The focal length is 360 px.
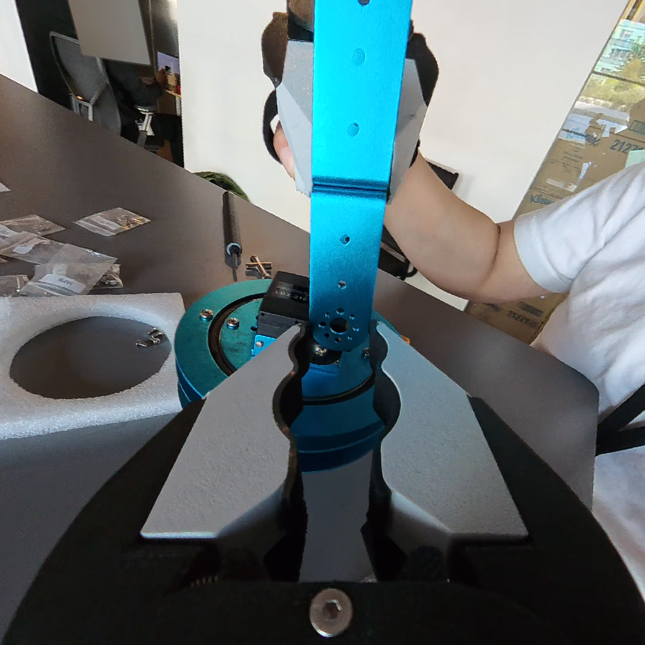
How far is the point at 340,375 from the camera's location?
0.165 metres

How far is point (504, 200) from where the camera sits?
2.117 m

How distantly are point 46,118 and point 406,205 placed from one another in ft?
2.044

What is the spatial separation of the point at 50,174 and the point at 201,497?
0.542 meters

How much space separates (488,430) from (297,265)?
354mm

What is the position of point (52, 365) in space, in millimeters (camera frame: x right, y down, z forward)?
(-170, 30, 238)

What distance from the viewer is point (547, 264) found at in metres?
0.388

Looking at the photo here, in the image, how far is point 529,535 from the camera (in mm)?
58

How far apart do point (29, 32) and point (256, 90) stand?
305.1cm

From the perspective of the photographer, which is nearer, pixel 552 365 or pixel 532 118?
pixel 552 365

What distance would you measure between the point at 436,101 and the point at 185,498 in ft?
8.228

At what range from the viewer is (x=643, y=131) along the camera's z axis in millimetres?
1751

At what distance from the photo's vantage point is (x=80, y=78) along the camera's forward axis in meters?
2.887

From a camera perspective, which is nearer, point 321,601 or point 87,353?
point 321,601

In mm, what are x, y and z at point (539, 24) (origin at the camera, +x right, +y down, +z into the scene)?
(1009, -1356, 1780)

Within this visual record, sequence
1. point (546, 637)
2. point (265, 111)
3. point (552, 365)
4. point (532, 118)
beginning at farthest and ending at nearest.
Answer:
point (532, 118) > point (552, 365) > point (265, 111) > point (546, 637)

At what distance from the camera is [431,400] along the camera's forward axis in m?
0.090

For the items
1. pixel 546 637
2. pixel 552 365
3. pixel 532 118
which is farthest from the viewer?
pixel 532 118

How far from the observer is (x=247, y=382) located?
10.1 cm

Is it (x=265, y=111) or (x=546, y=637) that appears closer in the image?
(x=546, y=637)

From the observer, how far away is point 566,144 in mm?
1930

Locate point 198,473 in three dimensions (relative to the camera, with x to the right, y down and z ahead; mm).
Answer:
(-26, 32, 74)

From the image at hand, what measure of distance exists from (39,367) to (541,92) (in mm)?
2350
